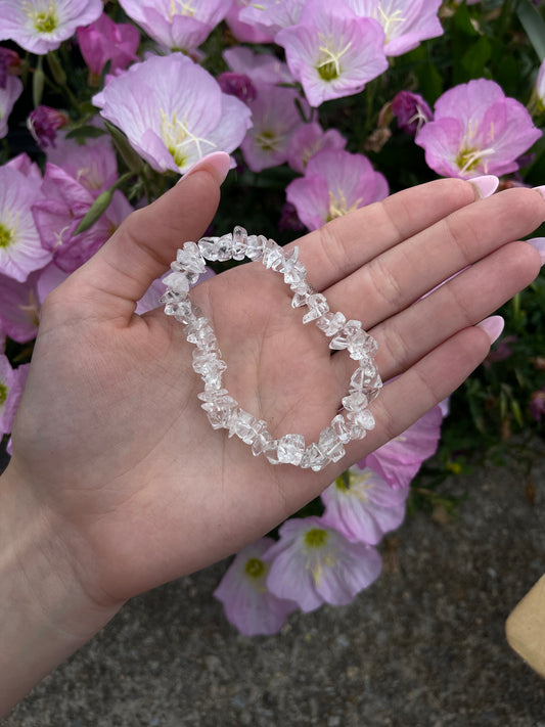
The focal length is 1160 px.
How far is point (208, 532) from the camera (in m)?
0.359
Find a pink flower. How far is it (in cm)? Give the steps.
Location: (173, 112)
Edge pixels: (103, 90), (244, 133)
Size in pixels = sqrt((244 - 103)^2 + (133 - 90)^2) = 147 px
Physical size ≈ 4.7 cm
Distance from the camera = focal length * physical size / size in pixels = 1160 * 4.7 / 147 = 37.1 cm
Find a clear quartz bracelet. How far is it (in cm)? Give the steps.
Location: (216, 367)
Edge pixels: (189, 242), (343, 455)
Size in pixels = sqrt((343 - 189)^2 + (455 - 242)^2) = 263 px
Physical size ≈ 8.2 cm
Distance from the camera = focal length * physical size / size in pixels = 1160 * 8.2 / 263 = 36.2 cm
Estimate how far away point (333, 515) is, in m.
0.395
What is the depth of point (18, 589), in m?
0.377
